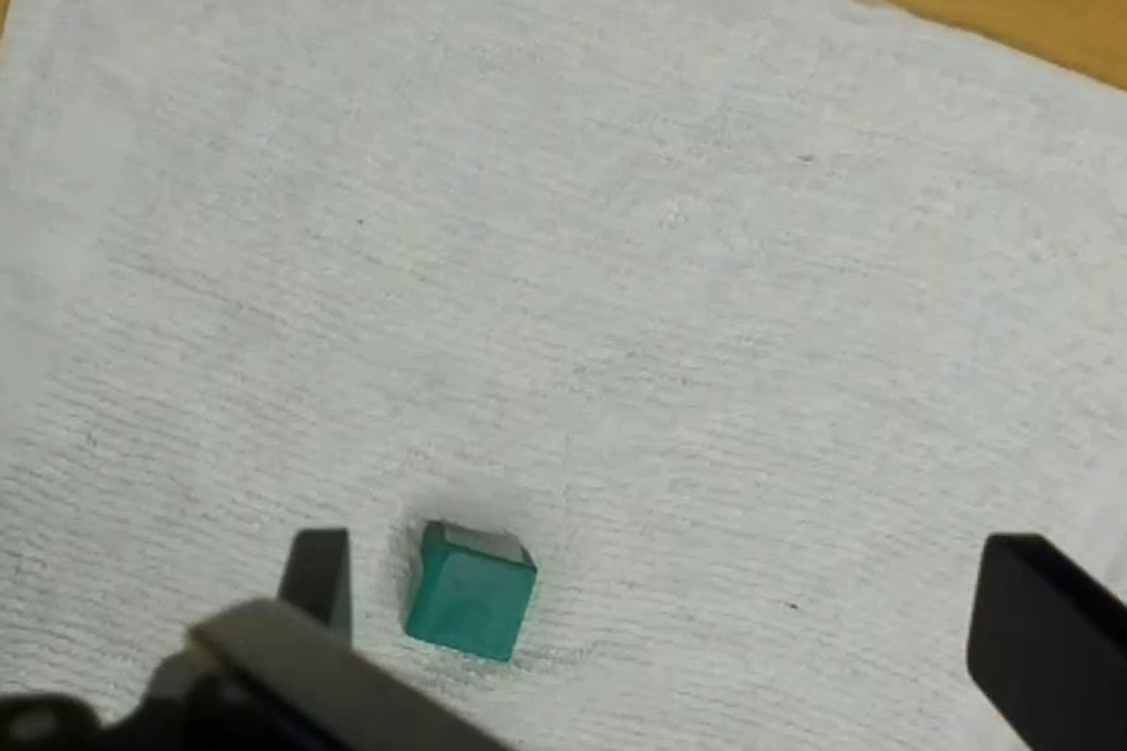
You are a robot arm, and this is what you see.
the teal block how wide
3.6 cm
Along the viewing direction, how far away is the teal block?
36.2 cm
